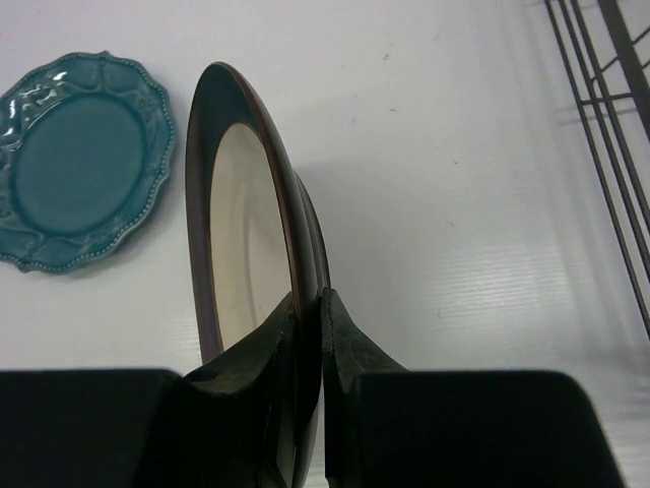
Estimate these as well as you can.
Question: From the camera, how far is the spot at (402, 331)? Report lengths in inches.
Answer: 11.1in.

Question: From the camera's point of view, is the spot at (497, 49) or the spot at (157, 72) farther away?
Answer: The spot at (157, 72).

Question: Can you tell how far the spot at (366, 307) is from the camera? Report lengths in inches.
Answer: 11.4in.

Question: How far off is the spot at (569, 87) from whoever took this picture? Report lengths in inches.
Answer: 11.9in.

